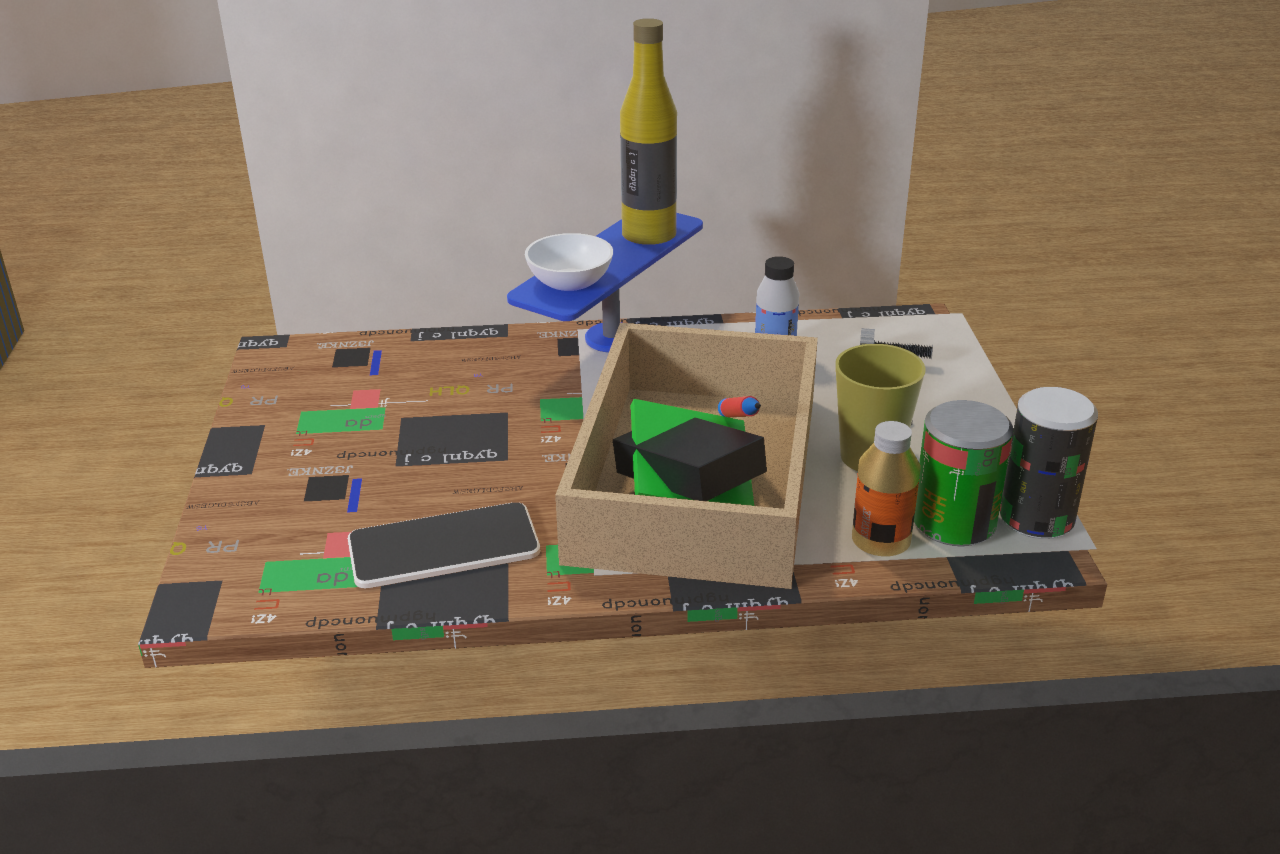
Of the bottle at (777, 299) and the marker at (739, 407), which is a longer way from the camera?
the bottle
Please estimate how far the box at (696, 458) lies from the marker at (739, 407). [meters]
0.08m
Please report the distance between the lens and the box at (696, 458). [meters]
1.16m
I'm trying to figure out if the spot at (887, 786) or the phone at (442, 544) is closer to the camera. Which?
the spot at (887, 786)
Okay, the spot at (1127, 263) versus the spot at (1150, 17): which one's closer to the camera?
the spot at (1127, 263)
